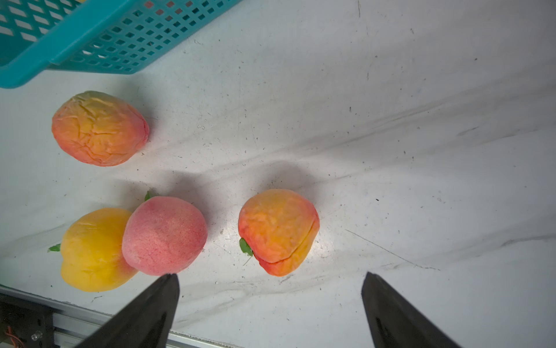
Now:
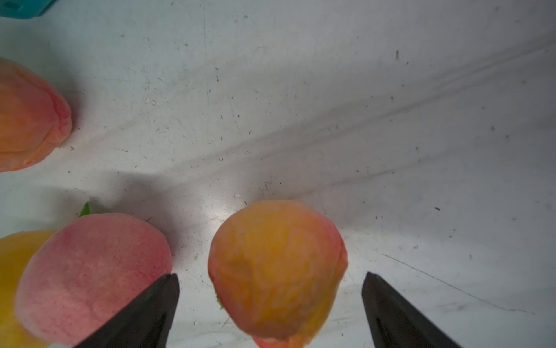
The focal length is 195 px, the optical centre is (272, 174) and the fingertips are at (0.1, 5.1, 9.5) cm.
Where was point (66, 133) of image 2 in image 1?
[144, 144]
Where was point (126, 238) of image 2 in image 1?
[184, 210]
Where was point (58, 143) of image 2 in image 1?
[138, 150]
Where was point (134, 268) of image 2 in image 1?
[190, 227]
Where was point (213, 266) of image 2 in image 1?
[243, 220]
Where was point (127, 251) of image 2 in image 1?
[186, 217]
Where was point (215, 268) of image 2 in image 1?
[244, 221]
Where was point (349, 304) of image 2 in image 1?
[325, 265]
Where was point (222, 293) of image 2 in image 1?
[247, 234]
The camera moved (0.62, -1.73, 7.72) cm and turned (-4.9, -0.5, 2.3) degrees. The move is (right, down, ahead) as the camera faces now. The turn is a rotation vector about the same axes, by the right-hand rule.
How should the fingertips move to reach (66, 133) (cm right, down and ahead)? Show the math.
In image 1: (144, 144)
Lens distortion: small
With the camera's turn undone = (144, 144) rotated by (4.9, 0.5, -2.3) degrees = (143, 132)
Parallax in x = 143 - 66 = 77 px
Pixels from centre = 143 - 272 = -129 px
Depth = (focal length * move right - pixels from centre * move ahead) / parallax = (195 * 0.62 - (-129) * 7.72) / 77 = (120.9 - (-995.88)) / 77 = 1116.78 / 77 = 14.5 cm
Right of the camera: about -15.4 cm
Down from the camera: about -2.9 cm
From the fingertips = (right, down, depth) - fingertips = (-15.4, -2.9, 14.5) - (0.1, 5.1, 9.5) = (-15.5, -8.0, 5.0) cm
Would the fingertips close on that exact spot? no
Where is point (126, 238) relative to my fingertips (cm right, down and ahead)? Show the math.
In image 1: (184, 210)
Lens distortion: small
With the camera's turn undone = (184, 210) rotated by (4.9, 0.5, -2.3) degrees = (188, 196)
Parallax in x = 188 - 126 = 62 px
Pixels from centre = 188 - 272 = -84 px
Depth = (focal length * move right - pixels from centre * move ahead) / parallax = (195 * 0.62 - (-84) * 7.72) / 62 = (120.9 - (-648.48)) / 62 = 769.38 / 62 = 12.4 cm
Right of the camera: about -9.3 cm
Down from the camera: about 3.8 cm
From the fingertips = (right, down, depth) - fingertips = (-9.3, 3.8, 12.4) - (0.1, 5.1, 9.5) = (-9.4, -1.3, 2.9) cm
Would the fingertips close on that exact spot? no
